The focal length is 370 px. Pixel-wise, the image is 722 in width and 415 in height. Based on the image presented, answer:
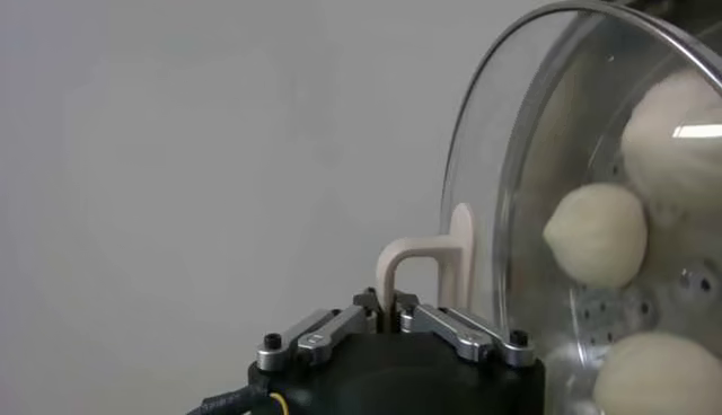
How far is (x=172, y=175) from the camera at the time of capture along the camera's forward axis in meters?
0.53

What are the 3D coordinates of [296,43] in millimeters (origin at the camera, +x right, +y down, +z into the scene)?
(-86, -226, 493)

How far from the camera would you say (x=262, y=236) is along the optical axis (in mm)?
541

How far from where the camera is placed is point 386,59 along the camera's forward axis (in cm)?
48.9

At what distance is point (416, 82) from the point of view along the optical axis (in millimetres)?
495

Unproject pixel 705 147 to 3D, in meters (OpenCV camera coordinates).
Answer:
(0.151, -0.029, 0.162)

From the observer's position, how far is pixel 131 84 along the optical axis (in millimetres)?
510

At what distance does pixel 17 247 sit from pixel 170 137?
29.7 cm

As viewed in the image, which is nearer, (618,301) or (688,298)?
(688,298)

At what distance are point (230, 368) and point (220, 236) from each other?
0.678ft

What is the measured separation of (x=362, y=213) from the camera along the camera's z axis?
0.53 meters

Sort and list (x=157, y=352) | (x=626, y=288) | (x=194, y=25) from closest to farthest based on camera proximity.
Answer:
(x=626, y=288)
(x=194, y=25)
(x=157, y=352)

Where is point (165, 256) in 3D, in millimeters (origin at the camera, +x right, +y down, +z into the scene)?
(-291, 64, 551)

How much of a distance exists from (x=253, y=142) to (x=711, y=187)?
47.6 centimetres

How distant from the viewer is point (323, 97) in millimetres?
504

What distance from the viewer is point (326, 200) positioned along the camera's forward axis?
528mm

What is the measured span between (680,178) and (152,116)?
57.2cm

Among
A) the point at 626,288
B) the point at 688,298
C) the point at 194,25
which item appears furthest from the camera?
the point at 194,25

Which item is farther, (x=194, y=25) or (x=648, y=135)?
(x=194, y=25)

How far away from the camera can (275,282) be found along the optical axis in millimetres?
549

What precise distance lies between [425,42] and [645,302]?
1.259 ft

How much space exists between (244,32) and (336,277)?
36.0 centimetres
